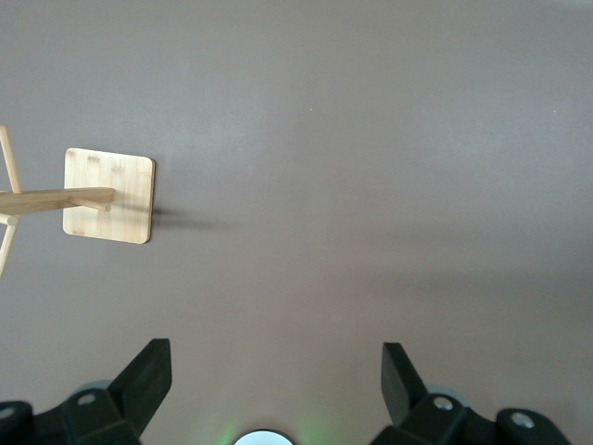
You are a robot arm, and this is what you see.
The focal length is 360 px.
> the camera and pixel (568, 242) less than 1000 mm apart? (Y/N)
Y
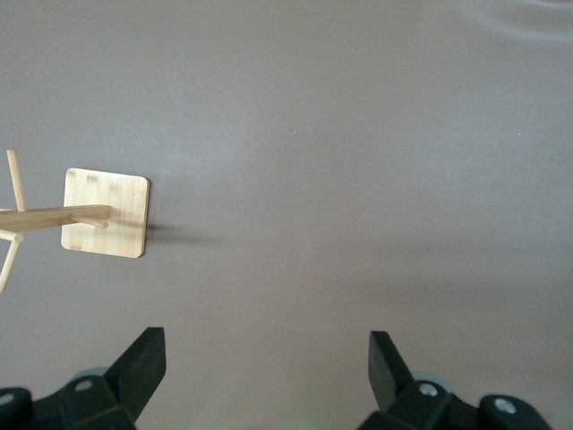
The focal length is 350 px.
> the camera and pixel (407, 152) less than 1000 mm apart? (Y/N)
Y
